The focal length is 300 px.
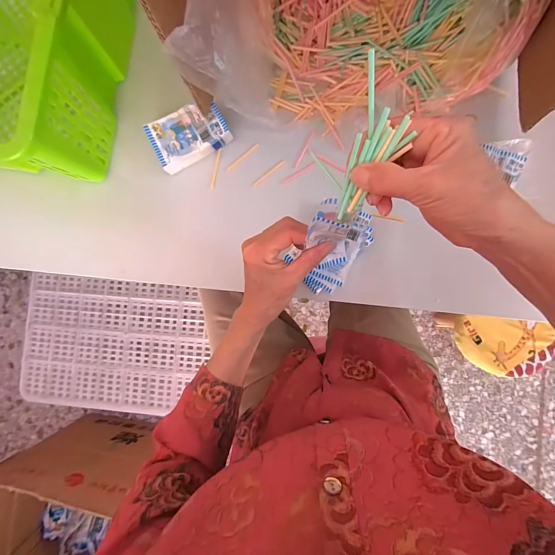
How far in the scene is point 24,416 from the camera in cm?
107.9

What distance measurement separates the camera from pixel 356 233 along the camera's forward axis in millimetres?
394

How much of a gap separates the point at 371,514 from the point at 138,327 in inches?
28.12

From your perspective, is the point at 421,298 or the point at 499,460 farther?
the point at 499,460

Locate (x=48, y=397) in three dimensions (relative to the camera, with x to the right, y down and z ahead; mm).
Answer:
(-611, 321, 789)

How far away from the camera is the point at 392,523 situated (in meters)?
0.21

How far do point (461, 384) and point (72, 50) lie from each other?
1263mm

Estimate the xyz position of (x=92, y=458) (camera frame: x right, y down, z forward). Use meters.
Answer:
(-0.472, 0.462, 0.755)

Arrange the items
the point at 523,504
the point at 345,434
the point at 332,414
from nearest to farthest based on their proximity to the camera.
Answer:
the point at 523,504, the point at 345,434, the point at 332,414

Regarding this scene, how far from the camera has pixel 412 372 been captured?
45.9 cm

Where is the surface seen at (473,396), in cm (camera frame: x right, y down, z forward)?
(67.3, 40.7, 101.4)

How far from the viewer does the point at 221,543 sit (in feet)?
0.72

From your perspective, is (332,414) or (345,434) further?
(332,414)

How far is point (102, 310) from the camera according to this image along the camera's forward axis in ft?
2.60

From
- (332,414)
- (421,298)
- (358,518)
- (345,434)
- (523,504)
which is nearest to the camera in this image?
(523,504)

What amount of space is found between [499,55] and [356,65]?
168 mm

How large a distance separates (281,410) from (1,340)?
48.18 inches

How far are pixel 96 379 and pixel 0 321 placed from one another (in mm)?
636

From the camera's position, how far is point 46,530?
2.891 ft

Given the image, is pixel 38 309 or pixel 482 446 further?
pixel 482 446

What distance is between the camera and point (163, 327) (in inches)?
30.62

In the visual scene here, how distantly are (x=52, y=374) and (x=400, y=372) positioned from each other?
0.86m

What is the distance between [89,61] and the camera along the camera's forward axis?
364mm
